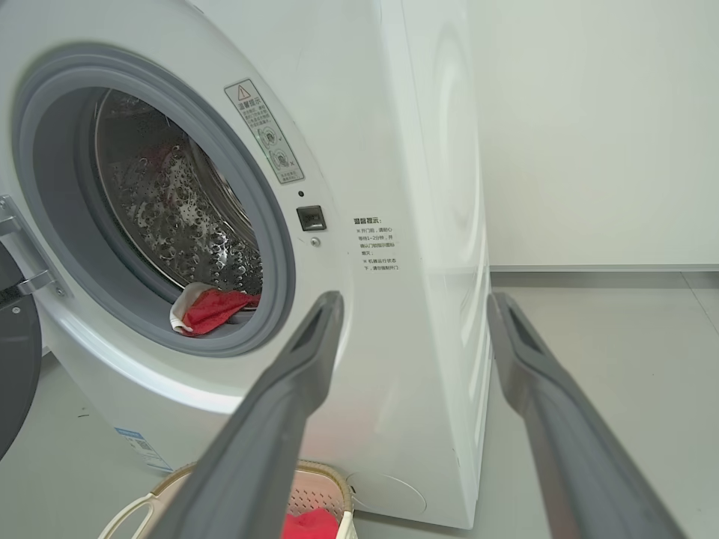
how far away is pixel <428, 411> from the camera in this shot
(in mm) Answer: 320 millimeters.
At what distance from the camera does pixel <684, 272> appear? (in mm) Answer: 744 millimeters.
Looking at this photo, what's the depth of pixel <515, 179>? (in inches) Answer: 28.0 inches.
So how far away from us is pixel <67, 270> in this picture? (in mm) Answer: 417 millimeters.
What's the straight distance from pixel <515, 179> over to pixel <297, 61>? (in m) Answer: 0.610 meters.
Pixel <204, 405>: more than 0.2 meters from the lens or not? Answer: Yes.
